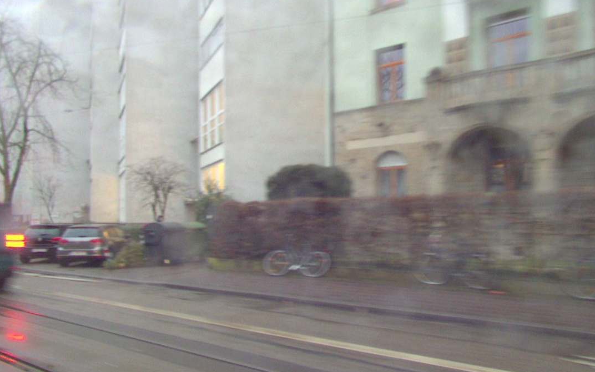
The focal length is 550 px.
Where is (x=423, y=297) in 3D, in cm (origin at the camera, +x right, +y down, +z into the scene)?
(233, 201, 1015)

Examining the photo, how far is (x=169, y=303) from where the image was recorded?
10.7 metres

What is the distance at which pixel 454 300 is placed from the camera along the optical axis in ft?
32.2

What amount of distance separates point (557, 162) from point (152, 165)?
22955 mm

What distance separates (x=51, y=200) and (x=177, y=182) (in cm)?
1472

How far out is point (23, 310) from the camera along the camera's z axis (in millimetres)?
11072

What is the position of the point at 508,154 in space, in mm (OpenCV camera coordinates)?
(6214, -904, 16288)

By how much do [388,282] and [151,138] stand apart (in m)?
22.4

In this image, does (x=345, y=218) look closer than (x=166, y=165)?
Yes

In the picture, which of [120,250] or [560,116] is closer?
[560,116]

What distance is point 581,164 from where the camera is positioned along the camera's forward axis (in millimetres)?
14677

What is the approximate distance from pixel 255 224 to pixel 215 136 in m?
13.2

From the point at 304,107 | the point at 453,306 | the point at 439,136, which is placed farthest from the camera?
the point at 304,107

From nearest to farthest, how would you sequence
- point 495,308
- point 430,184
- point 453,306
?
point 453,306 < point 495,308 < point 430,184

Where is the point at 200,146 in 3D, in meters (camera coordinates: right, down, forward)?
(-5.37, -2.11, 30.82)

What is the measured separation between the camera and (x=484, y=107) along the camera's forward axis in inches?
587

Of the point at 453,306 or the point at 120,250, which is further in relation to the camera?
the point at 120,250

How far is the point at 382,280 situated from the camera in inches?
483

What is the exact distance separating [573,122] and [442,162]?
3.60 meters

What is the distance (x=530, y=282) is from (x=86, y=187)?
3804cm

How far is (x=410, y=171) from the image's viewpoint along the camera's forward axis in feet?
61.7

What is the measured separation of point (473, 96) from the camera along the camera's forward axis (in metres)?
15.2

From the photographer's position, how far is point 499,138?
53.6 ft
